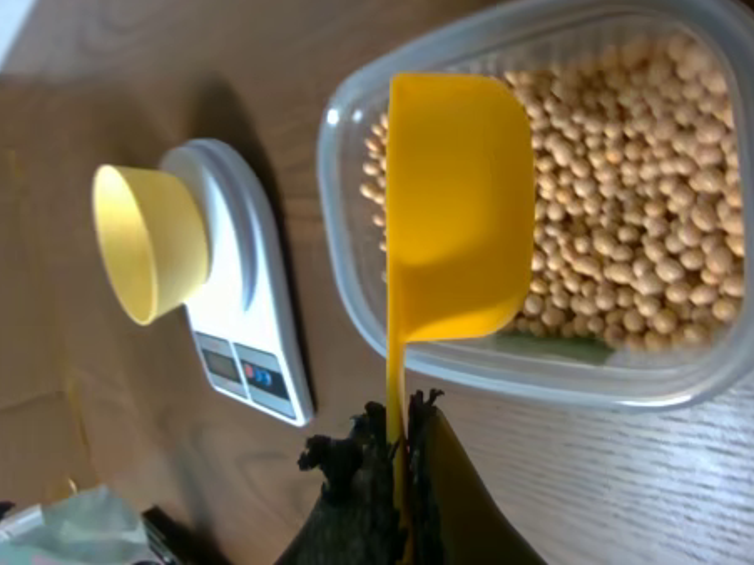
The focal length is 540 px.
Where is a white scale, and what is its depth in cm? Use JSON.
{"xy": [239, 308], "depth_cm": 39.6}
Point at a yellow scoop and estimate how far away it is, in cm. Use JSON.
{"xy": [447, 228], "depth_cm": 10.5}
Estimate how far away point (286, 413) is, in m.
0.416
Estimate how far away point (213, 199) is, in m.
0.377
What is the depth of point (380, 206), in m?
0.232
